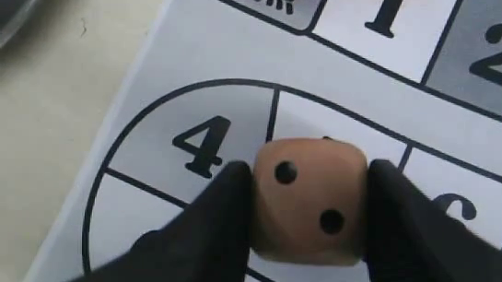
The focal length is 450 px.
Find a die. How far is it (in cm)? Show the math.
Pixel: (309, 181)
Edges: (308, 263), (310, 139)
Apparent size = sqrt((310 - 308)**2 + (263 - 139)**2) = 124 px
Real size ~ 3.0 cm
Distance = focal length * real size / apparent size = 450 * 3.0 / 124 = 10.9 cm
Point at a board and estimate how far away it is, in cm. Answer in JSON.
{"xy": [428, 47], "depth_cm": 17.3}
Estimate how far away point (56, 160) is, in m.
0.172
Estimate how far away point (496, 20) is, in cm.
17.4
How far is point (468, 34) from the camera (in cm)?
17.4
